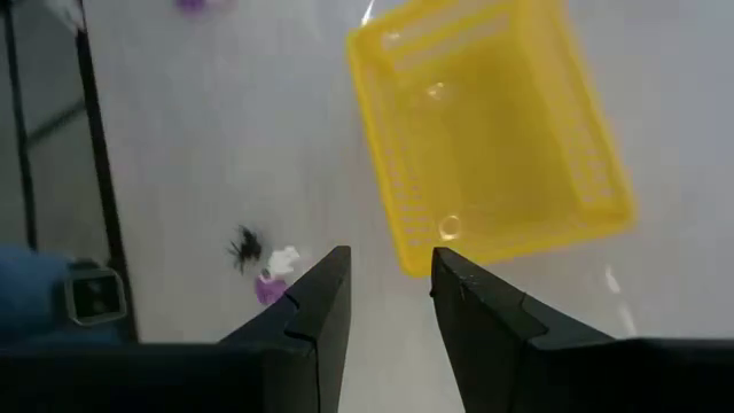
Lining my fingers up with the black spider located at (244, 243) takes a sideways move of 111 mm to the left.
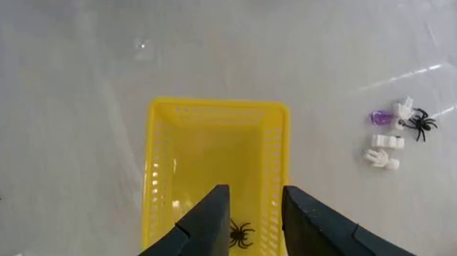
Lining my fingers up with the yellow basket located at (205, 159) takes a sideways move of 38 mm to the left.
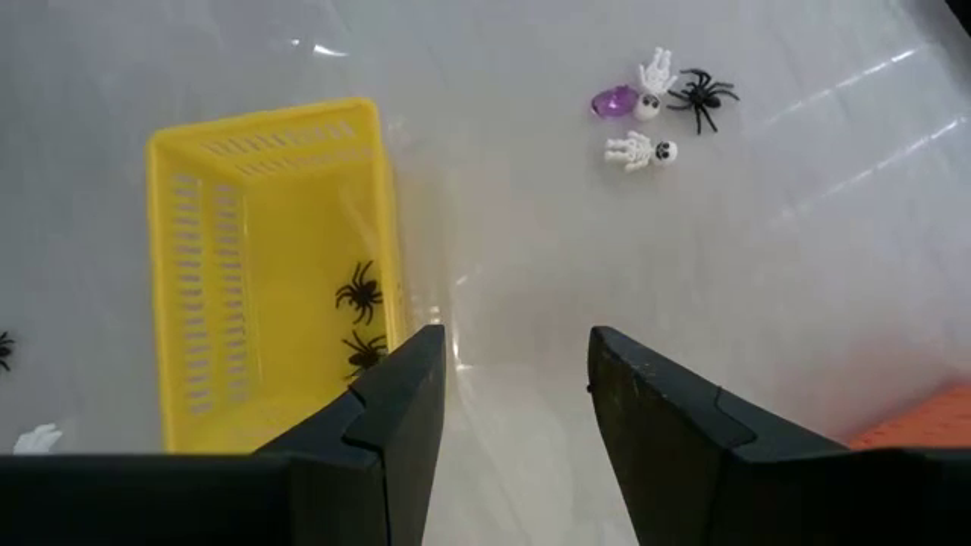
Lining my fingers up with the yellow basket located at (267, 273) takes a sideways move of 131 mm to the left.
